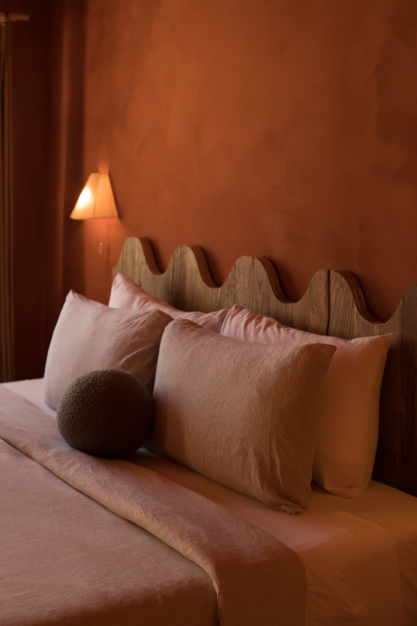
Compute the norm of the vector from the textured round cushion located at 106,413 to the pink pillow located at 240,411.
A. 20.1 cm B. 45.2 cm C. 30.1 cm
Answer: B
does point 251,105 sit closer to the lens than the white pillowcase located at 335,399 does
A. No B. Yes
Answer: A
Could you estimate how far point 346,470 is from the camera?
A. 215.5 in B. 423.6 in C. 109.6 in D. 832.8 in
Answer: C
